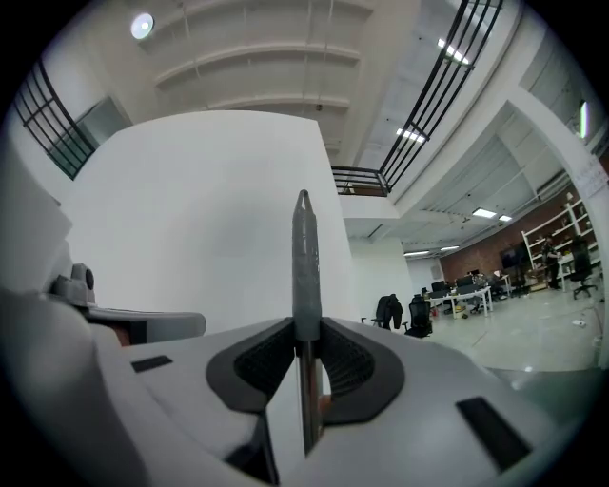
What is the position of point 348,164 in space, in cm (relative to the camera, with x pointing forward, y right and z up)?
(427.0, 133.0, 275.3)

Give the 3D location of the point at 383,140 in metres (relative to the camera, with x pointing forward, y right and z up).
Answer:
(4.389, 2.855, 4.105)

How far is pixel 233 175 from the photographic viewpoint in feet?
1.332

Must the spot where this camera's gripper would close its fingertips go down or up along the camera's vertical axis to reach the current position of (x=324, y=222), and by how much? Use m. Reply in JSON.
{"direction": "up", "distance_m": 0.118}

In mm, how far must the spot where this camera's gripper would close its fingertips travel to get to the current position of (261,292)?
210

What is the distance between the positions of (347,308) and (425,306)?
363.1 cm

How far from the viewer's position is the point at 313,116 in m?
3.529

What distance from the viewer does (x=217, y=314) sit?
26.1cm

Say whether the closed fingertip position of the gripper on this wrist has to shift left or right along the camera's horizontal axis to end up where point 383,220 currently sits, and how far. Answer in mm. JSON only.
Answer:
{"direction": "right", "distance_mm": 1281}

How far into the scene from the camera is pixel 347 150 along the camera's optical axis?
4151mm

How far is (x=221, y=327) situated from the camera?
0.826 feet

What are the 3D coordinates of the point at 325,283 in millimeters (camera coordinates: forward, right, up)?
(310, 38, -82)

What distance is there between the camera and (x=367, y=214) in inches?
86.23

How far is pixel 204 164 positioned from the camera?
423 mm

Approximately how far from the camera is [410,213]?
2138 millimetres

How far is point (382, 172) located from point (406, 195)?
1.120 m

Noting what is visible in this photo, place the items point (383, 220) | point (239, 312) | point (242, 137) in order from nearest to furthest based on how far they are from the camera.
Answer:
point (239, 312) → point (242, 137) → point (383, 220)

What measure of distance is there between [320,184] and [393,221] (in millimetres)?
2446

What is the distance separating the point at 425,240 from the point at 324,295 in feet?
19.217

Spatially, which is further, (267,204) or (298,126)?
(298,126)

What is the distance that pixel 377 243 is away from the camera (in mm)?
3626

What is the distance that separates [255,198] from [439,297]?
6.410m

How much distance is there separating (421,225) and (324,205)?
408.4 cm

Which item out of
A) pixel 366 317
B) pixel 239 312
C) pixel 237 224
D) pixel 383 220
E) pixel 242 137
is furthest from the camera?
pixel 366 317

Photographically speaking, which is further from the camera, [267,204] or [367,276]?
[367,276]

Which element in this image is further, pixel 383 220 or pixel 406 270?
pixel 406 270

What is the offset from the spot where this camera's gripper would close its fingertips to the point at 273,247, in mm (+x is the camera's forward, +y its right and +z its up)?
(223, -75, 51)
